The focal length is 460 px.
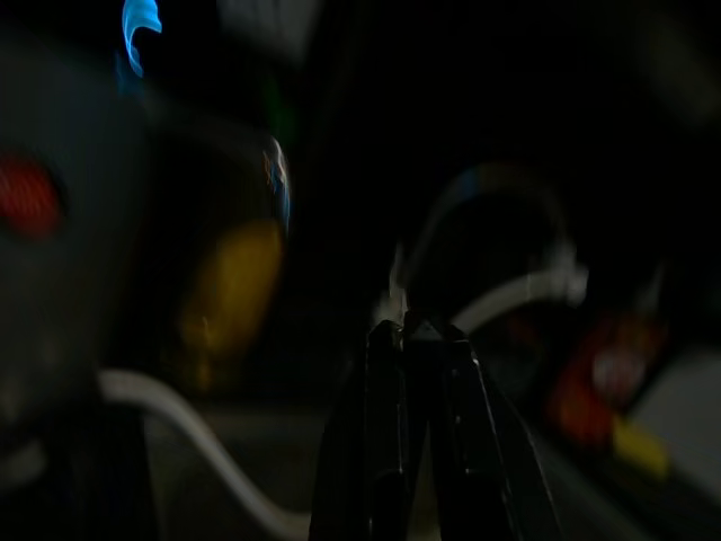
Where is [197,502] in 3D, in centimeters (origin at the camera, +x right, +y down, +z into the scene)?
(-14.1, 19.7, 38.4)

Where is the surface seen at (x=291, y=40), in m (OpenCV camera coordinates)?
(-0.066, -0.205, 0.410)

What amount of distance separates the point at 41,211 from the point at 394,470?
0.940 feet

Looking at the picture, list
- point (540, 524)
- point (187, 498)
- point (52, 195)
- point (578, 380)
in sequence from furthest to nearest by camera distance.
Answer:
point (578, 380) > point (187, 498) > point (52, 195) > point (540, 524)

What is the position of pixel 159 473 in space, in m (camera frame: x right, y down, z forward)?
(-0.160, 0.160, 0.354)

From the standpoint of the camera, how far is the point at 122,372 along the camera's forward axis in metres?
0.383

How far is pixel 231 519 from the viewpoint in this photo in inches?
16.74

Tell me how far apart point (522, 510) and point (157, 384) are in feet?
1.281

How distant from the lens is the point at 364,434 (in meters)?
0.070

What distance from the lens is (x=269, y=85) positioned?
387 mm

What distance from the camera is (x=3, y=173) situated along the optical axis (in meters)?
0.252

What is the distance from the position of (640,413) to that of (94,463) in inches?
30.31

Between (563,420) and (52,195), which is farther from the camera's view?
(563,420)

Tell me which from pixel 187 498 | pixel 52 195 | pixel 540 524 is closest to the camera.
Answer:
pixel 540 524

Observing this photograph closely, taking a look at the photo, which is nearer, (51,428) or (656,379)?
(51,428)

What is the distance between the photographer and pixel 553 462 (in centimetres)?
63.8

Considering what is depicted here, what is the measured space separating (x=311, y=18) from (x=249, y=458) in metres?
0.410

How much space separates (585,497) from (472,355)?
2.067ft

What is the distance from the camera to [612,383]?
2.292ft

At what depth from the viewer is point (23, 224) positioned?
10.48 inches

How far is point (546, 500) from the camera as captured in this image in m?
0.066

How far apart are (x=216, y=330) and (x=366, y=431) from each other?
0.399 m
